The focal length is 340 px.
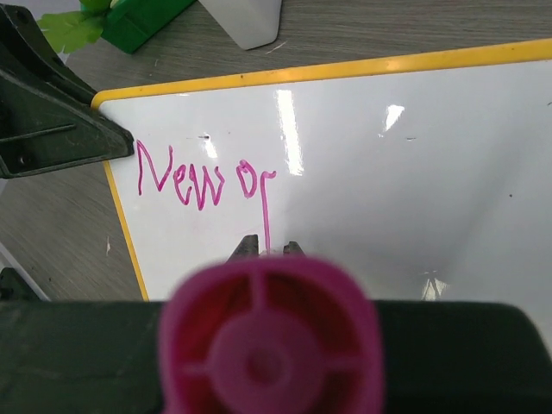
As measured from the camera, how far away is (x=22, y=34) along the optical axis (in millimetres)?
214

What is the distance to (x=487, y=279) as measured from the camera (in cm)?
12.9

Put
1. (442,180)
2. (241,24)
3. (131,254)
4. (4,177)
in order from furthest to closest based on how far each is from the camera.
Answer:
(241,24)
(131,254)
(4,177)
(442,180)

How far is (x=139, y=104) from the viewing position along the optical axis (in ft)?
0.63

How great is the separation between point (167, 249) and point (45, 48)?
0.517 feet

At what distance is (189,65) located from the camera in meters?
0.41

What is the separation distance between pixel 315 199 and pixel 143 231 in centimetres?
13.7

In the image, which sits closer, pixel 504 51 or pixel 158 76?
pixel 504 51

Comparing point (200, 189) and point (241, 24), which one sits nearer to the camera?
point (200, 189)

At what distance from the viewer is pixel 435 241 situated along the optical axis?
0.13 m

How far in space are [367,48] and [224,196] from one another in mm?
204

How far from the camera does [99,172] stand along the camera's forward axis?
0.44 meters

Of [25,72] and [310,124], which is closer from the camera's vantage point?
[310,124]

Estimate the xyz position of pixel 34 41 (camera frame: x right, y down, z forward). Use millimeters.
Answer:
(-159, -108, 219)

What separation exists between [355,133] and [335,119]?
0.01 m

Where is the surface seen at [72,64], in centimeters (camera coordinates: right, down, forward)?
(-33.8, -23.5, 55.3)

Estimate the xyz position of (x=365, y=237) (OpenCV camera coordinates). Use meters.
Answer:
(0.039, 0.014, 0.149)

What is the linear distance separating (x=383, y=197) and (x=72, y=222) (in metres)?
0.44

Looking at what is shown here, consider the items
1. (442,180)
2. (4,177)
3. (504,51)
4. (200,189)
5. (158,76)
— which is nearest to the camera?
(504,51)

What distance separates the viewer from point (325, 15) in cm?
32.7

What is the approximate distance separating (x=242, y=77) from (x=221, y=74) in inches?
9.68

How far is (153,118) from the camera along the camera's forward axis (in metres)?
0.19

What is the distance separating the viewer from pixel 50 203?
0.48 meters
